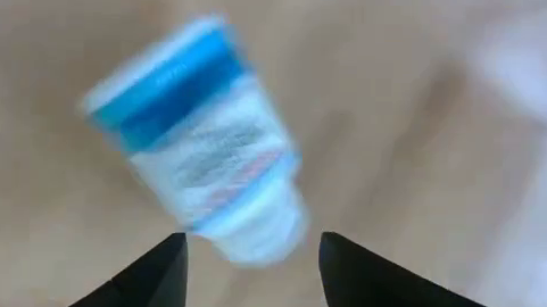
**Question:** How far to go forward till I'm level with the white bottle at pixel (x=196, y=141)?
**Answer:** Approx. 2 centimeters

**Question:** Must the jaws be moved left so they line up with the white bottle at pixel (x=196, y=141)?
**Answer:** Yes

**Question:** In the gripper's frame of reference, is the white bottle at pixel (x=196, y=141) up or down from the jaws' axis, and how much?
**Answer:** Up 3 centimeters

